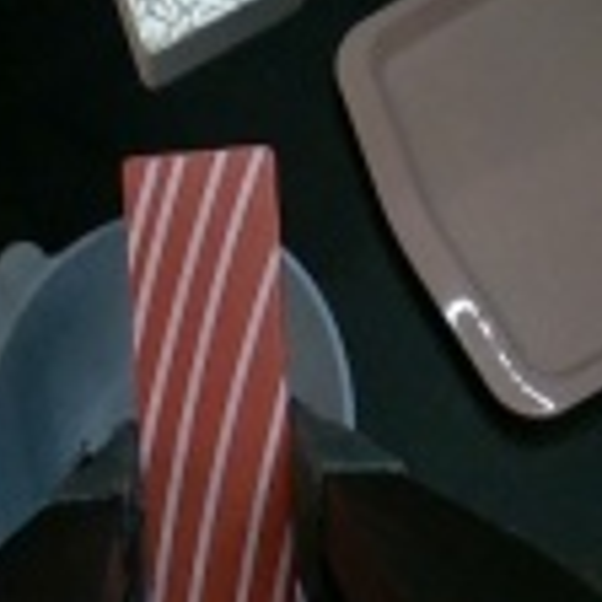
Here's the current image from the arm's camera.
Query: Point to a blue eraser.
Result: Not found.
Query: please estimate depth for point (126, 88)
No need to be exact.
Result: About 379 mm.
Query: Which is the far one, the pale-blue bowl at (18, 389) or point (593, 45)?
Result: Point (593, 45).
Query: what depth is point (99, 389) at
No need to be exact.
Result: About 302 mm.
